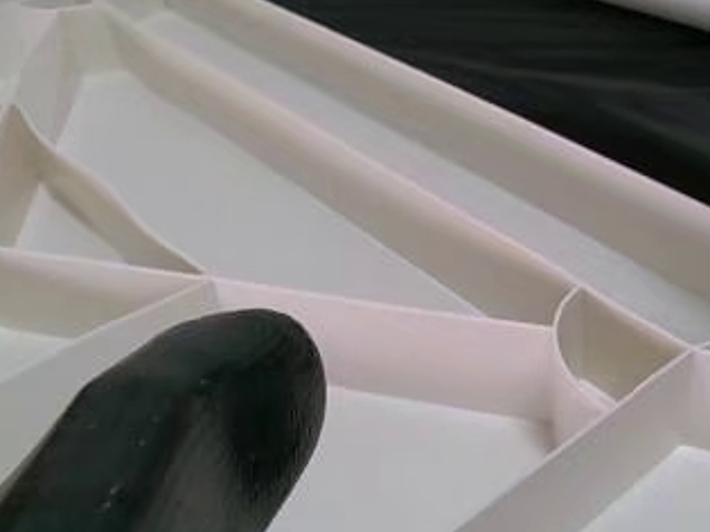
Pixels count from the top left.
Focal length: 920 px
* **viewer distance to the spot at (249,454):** 8.6 cm
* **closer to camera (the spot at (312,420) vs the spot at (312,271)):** the spot at (312,420)
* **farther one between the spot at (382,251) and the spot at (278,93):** the spot at (278,93)
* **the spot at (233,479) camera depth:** 8.3 cm
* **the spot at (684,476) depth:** 20.5 cm
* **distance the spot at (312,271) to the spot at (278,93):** 13.5 cm
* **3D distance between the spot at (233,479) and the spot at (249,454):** 0.4 cm
